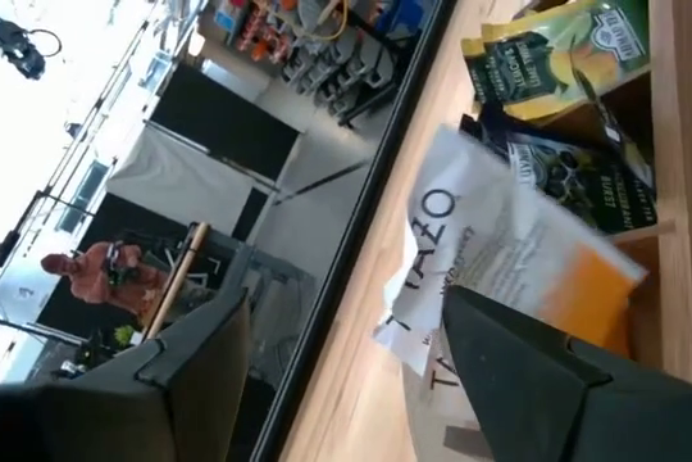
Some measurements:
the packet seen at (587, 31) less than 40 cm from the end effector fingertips yep
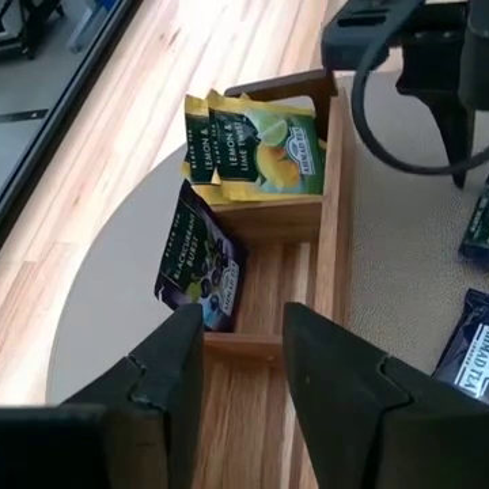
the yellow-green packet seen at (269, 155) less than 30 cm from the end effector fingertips yep
